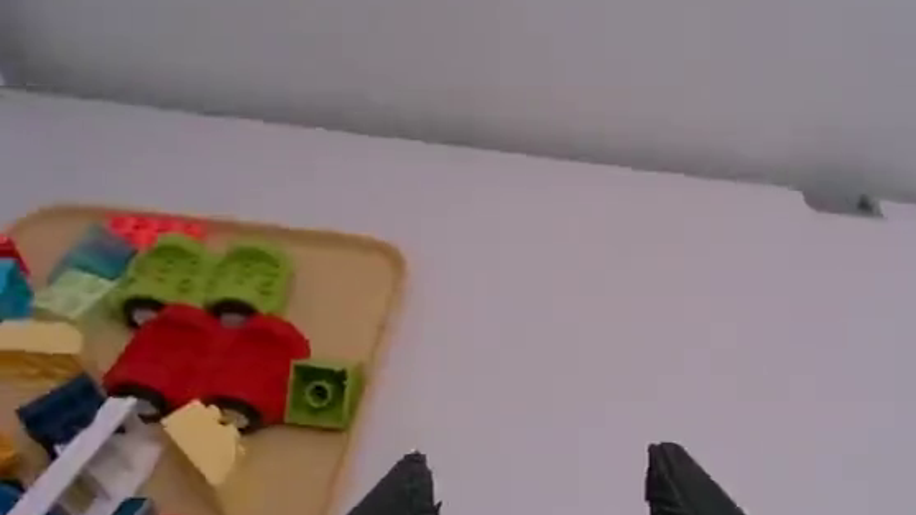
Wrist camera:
**Question:** The pale yellow sloped block: how far in front of the fingers, along the direction the hand points in cm? Return JSON.
**Answer:** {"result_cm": 15.9}

**Question:** From the wrist camera, does the pale yellow sloped block show up left or right of the gripper? Return JSON.
**Answer:** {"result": "left"}

